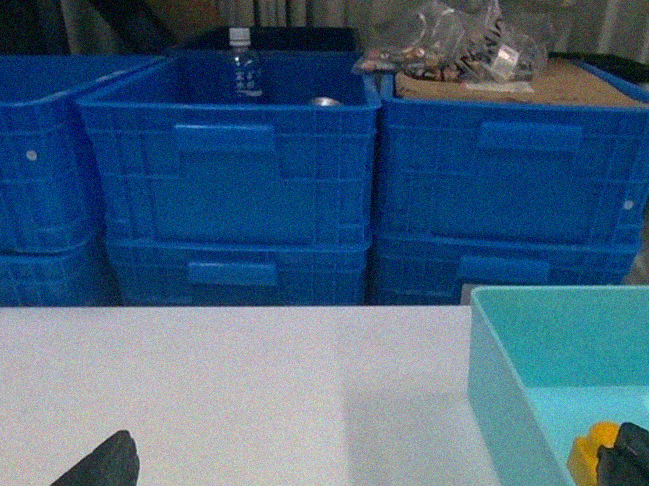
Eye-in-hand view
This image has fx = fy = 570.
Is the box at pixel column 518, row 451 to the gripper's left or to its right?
right
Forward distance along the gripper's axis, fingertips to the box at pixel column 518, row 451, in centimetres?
roughly 18.9 cm
